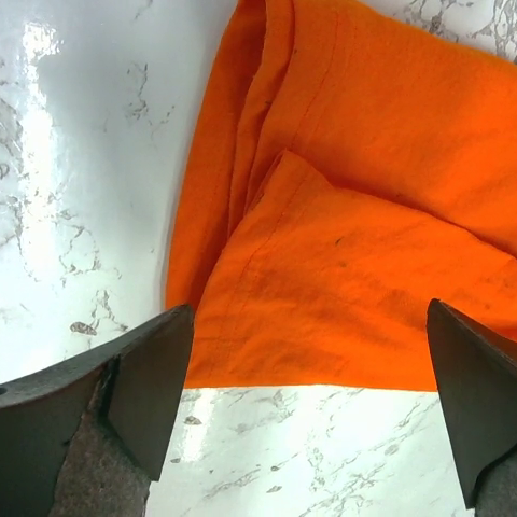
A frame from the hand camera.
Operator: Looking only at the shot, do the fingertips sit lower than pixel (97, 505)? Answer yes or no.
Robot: No.
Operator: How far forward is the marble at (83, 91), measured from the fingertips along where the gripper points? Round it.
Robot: 2 inches.
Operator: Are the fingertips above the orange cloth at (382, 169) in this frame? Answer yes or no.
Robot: No.
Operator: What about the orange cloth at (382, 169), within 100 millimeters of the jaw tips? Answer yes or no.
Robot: Yes.
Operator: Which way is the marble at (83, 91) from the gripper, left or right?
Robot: Left.
